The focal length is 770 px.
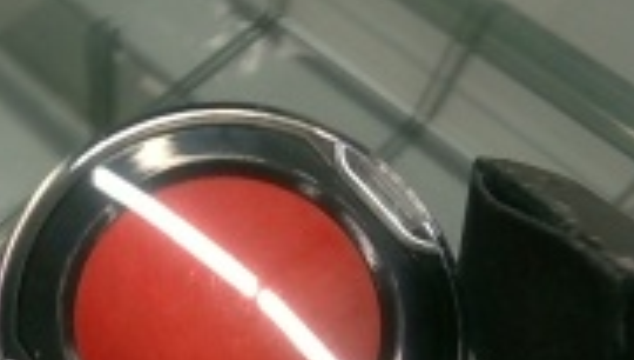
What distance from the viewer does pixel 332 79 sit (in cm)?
20.4

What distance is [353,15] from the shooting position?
19.8 centimetres

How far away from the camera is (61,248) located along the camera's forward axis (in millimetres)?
87

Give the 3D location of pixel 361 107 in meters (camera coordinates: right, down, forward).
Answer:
(0.010, -0.018, 0.201)

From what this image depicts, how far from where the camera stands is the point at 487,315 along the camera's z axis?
96 mm

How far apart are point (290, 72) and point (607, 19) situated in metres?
0.096

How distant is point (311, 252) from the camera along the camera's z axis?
92 mm

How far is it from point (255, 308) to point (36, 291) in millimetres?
26

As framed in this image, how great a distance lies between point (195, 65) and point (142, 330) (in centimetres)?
12.3

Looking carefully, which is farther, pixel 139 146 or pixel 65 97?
pixel 65 97

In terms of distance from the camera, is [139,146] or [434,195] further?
[434,195]

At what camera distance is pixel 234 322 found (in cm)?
8.7

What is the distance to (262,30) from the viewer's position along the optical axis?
20.9 centimetres

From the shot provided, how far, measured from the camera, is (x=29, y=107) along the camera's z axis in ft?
0.591

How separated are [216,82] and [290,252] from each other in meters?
0.112

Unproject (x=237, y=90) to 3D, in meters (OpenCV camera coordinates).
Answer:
(-0.021, -0.023, 0.196)

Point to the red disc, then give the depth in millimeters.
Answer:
[227,322], 87 millimeters
